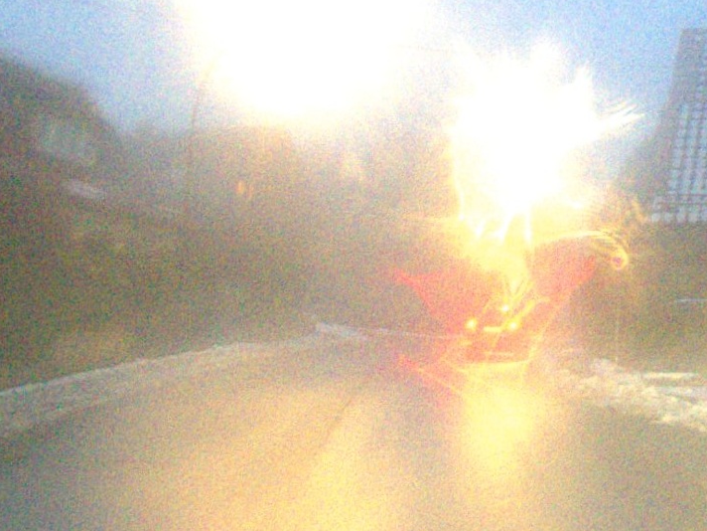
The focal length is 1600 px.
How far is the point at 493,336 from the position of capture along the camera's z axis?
4871 centimetres

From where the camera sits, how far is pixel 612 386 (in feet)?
87.9

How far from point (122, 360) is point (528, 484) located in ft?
66.4

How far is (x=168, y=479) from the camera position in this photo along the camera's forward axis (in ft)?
48.1

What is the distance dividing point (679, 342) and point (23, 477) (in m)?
23.4

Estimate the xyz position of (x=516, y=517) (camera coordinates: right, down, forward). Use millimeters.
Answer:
(1231, 1823, 12106)

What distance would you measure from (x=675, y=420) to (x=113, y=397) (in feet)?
28.2

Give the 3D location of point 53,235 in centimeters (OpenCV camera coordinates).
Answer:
(-476, -46, 2681)

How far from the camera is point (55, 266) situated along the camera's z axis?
27112 millimetres

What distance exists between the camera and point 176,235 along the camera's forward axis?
43.5 meters

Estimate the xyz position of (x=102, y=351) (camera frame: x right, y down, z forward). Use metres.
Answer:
(-4.82, 1.61, 32.36)

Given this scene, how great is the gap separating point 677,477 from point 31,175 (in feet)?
55.0

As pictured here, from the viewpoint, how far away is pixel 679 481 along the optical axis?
1461 centimetres

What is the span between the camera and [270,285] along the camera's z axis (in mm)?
49449

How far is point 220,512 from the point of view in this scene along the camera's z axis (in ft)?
40.2

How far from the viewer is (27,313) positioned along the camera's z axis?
1001 inches

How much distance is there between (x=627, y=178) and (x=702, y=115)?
13.5 meters
